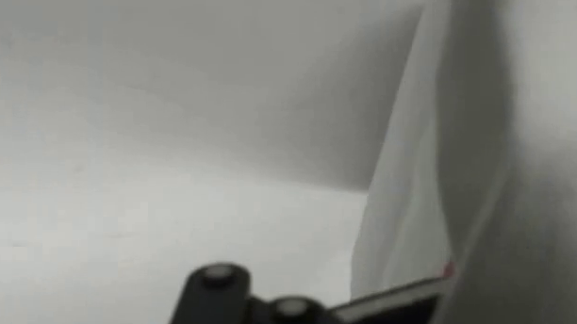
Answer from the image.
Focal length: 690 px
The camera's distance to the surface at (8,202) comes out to 35.5cm.
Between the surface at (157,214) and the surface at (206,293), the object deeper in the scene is the surface at (157,214).
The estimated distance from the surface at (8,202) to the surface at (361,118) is 19.3cm.
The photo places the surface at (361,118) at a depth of 41.0cm.
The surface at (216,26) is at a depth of 35.9cm.
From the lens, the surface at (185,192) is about 39.0cm away.
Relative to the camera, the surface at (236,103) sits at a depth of 37.9cm.
